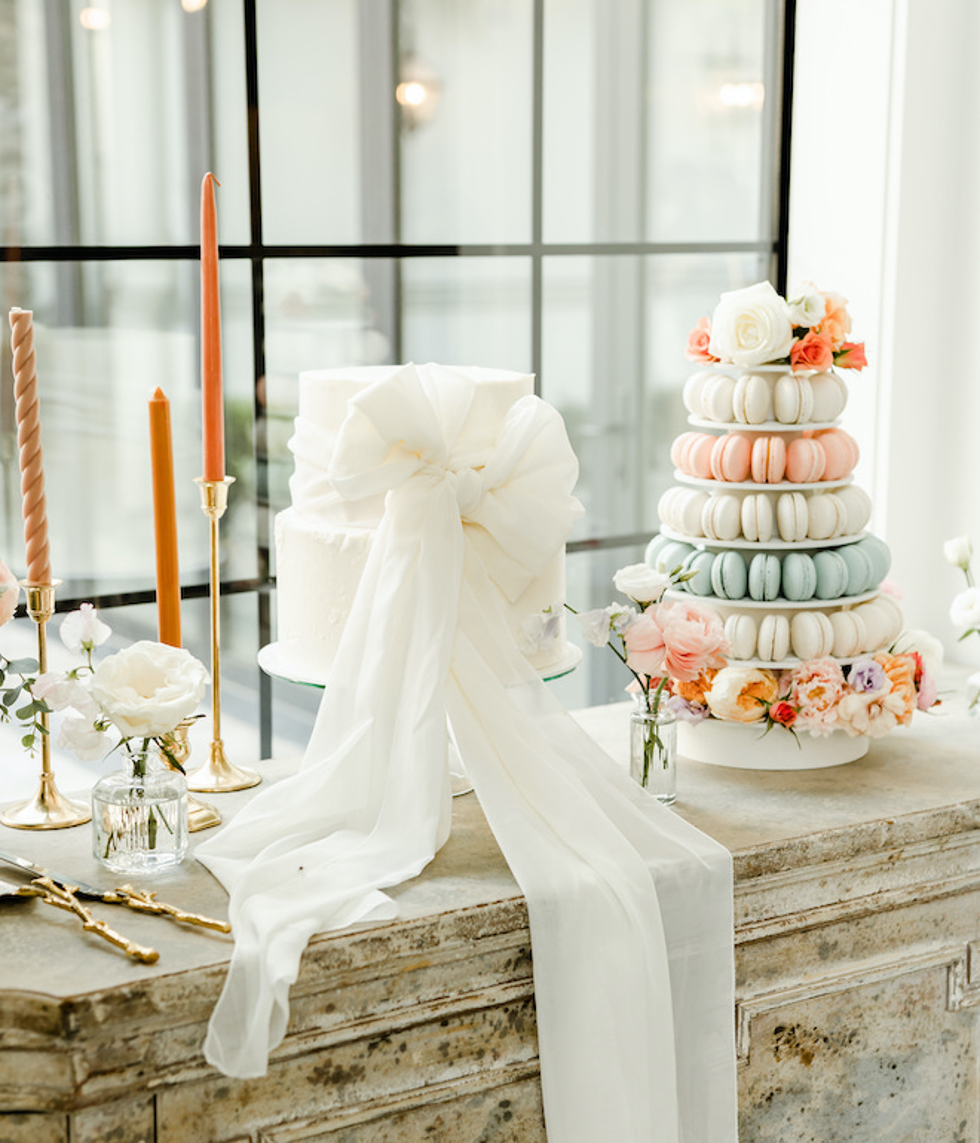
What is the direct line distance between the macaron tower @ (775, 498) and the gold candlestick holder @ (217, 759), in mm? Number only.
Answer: 551
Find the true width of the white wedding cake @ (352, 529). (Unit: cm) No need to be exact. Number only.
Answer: 29
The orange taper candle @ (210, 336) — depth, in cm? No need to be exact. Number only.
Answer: 178
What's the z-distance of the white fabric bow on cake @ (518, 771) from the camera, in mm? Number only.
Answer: 1753
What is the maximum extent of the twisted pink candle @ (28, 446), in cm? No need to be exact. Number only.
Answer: 22
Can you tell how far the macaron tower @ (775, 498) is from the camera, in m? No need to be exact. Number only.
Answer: 1.96
